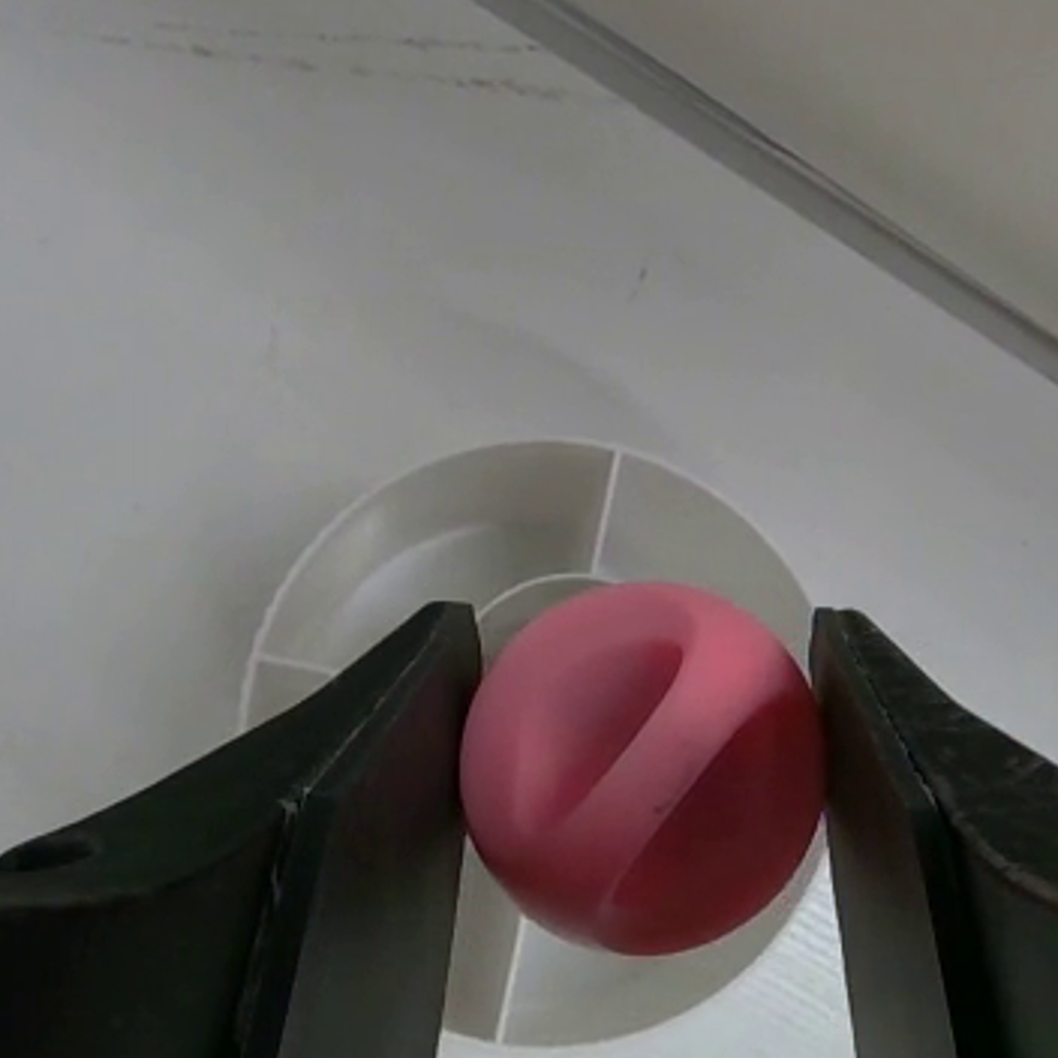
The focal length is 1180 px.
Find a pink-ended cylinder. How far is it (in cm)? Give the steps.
Location: (641, 788)
Endpoints: (641, 584), (641, 954)
Size in the image = 954 − 584 = 370 px
Actual size ≈ 4.0 cm
Depth = focal length × actual size / size in the image = 1180 × 4.0 / 370 = 12.8 cm
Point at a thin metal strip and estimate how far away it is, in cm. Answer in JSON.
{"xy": [927, 262], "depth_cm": 48.3}
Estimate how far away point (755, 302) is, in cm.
44.9
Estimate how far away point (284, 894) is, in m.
0.077
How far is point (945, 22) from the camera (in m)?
0.397
